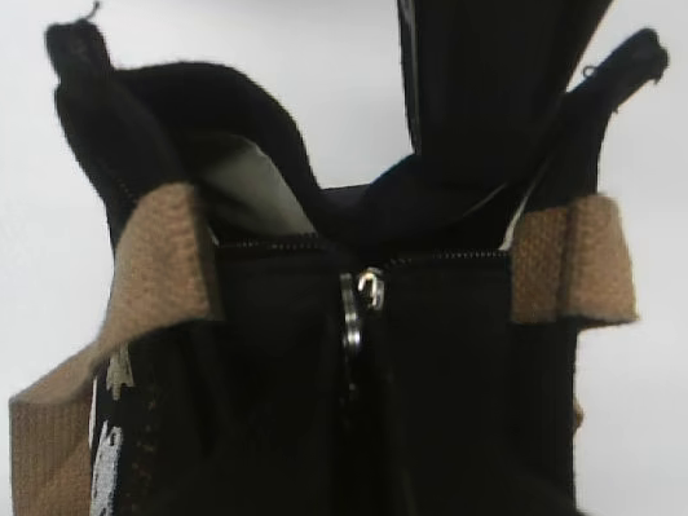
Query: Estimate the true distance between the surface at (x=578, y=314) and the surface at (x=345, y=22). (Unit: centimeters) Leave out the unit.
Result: 28.9
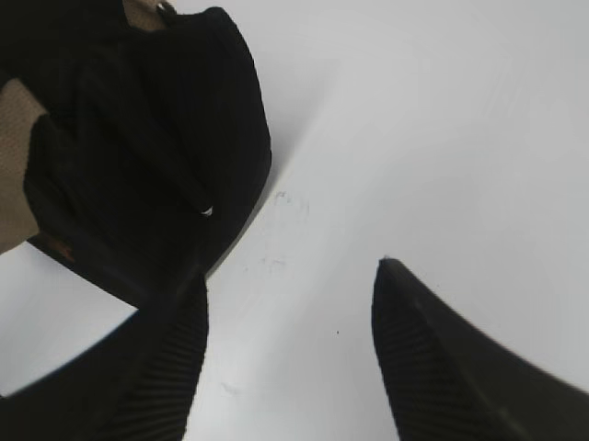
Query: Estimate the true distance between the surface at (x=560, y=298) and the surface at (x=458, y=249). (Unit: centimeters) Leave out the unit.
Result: 7.8
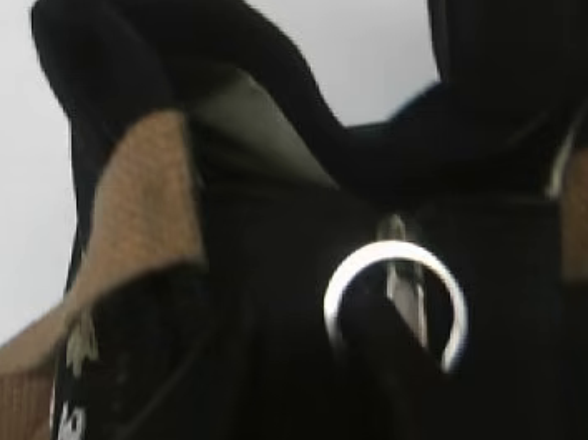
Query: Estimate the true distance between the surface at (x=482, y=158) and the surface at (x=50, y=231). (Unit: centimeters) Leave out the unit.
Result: 21.1
